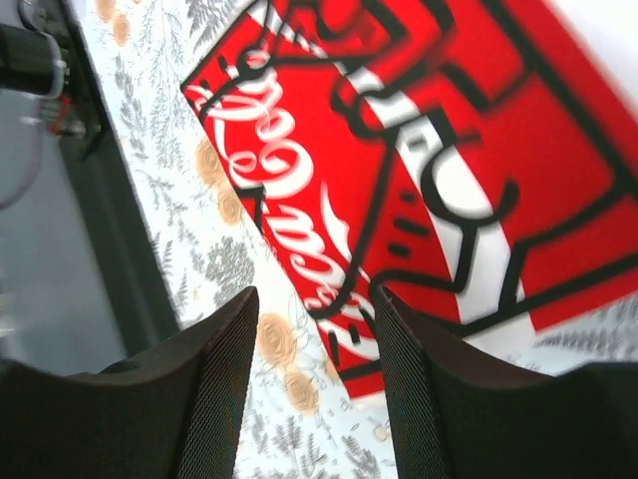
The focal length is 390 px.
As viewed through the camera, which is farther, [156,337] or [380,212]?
[156,337]

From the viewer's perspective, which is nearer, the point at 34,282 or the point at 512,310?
the point at 512,310

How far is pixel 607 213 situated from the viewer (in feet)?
0.473

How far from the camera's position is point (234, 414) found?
108 mm

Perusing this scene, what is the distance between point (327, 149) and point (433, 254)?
0.078 meters

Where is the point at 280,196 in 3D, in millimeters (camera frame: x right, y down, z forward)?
(-23, -29, 236)

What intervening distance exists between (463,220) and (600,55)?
0.263 ft

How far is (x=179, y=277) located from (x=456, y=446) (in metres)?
0.326

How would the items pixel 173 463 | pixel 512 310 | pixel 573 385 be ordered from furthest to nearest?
pixel 512 310
pixel 173 463
pixel 573 385

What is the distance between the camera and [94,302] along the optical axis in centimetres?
46.2

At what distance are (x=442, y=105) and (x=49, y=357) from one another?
0.655 m

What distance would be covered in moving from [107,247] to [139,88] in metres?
0.177

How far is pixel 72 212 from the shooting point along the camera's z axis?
470 mm

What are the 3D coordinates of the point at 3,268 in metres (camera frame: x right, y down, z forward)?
(-0.537, 0.042, 0.658)

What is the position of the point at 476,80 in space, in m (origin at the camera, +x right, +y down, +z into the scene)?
(0.066, -0.069, 0.165)

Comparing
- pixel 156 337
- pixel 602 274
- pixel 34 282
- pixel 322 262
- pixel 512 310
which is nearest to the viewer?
pixel 602 274

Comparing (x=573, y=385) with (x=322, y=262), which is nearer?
(x=573, y=385)

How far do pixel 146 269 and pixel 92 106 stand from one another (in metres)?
0.181

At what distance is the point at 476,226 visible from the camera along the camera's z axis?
17.2 cm

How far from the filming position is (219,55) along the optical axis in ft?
0.864

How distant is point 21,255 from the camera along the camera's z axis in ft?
1.957

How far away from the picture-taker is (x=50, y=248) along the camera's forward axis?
0.524 meters

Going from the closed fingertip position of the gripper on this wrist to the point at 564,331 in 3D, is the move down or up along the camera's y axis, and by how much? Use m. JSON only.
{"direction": "down", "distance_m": 0.021}

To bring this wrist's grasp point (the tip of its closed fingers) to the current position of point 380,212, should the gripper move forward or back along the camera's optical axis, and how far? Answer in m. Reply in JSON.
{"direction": "forward", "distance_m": 0.047}

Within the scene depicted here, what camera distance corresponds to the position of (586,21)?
152 mm

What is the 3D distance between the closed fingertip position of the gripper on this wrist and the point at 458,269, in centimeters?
7.2

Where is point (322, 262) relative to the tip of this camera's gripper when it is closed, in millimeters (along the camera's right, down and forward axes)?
(3, -8, 75)
